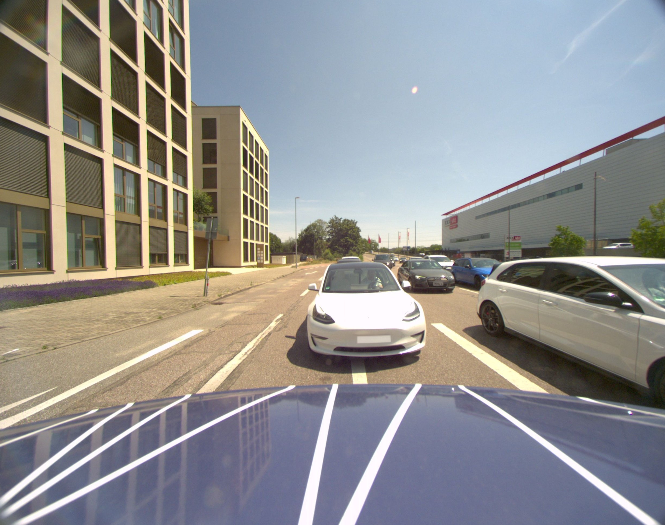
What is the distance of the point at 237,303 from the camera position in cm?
1013

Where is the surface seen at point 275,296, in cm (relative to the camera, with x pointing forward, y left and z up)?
(1121, 258, -157)

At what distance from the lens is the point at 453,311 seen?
7100 mm

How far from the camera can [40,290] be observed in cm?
1092

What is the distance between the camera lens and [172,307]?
9.29 metres

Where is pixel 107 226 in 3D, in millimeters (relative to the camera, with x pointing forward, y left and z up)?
(14976, 13542, 2175)

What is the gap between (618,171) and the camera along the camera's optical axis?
58033mm

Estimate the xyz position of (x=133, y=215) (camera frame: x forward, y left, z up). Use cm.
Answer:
(1739, 1395, 332)

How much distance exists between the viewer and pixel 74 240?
537 inches

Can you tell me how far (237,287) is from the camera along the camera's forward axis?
14.9 m

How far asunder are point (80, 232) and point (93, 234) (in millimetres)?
941

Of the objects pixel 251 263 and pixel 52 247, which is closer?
pixel 52 247

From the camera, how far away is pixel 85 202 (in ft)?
45.4

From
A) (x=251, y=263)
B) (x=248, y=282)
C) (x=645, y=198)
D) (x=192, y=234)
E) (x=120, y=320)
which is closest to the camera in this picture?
(x=120, y=320)

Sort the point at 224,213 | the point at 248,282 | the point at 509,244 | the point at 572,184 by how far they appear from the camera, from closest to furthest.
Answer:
the point at 248,282
the point at 224,213
the point at 509,244
the point at 572,184

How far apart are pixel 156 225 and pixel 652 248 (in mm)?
47630

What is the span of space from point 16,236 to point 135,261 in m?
5.27

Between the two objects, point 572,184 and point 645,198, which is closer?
point 645,198

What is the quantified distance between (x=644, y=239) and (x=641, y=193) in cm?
4613

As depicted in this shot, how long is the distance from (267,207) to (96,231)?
112 feet

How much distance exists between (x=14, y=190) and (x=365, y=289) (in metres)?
15.9

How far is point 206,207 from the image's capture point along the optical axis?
32.6m

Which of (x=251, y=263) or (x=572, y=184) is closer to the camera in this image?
(x=251, y=263)
